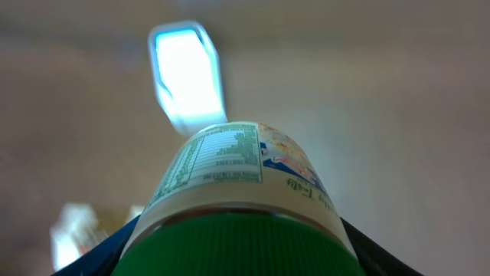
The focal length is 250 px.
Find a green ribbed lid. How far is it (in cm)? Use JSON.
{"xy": [232, 244], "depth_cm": 5.2}
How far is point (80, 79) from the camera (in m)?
0.503
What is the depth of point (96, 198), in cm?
41.9
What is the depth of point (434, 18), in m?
0.315
